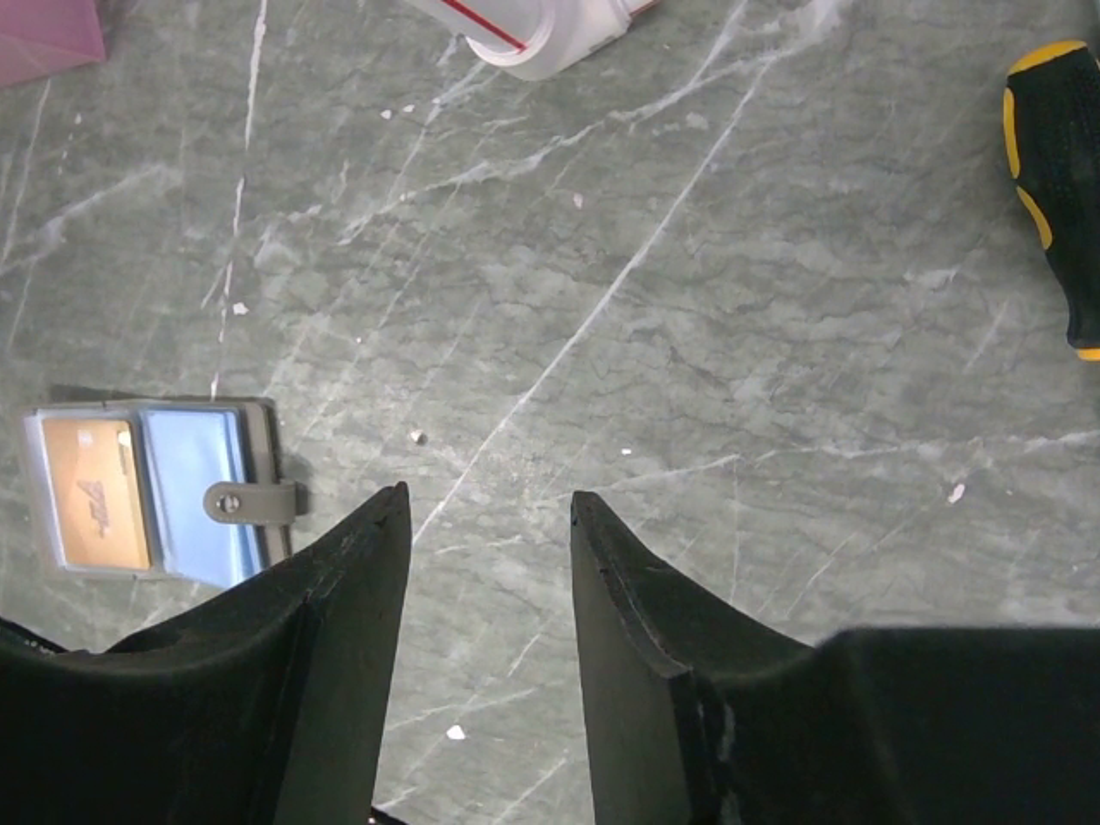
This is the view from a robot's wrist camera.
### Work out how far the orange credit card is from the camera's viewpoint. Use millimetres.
roughly 399 mm

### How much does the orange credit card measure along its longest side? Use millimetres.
roughly 84 mm

